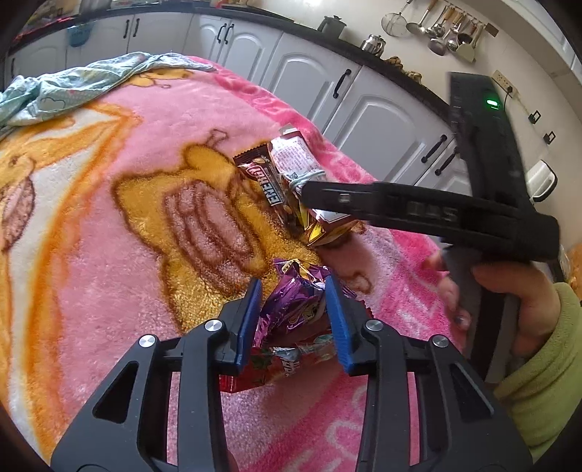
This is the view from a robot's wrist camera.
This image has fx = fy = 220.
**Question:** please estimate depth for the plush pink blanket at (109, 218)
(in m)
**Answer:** about 0.120 m

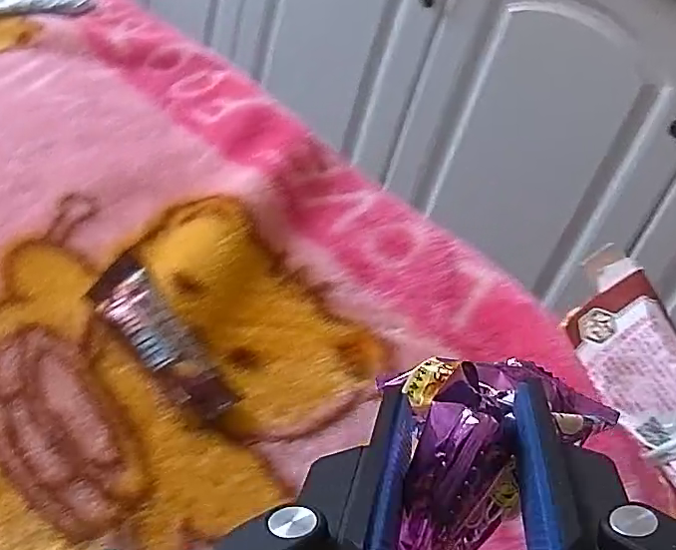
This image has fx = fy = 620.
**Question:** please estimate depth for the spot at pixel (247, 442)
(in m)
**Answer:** about 0.236 m

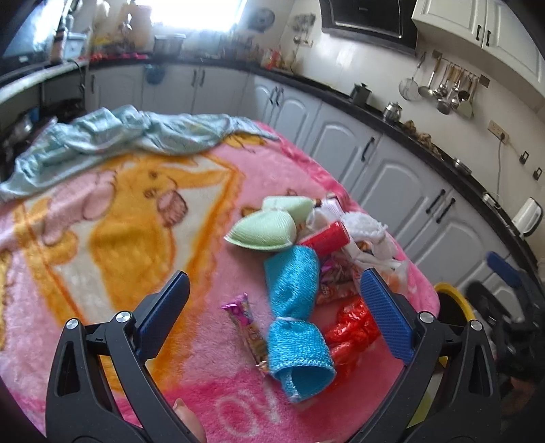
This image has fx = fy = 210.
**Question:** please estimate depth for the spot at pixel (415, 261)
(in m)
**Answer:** about 0.782 m

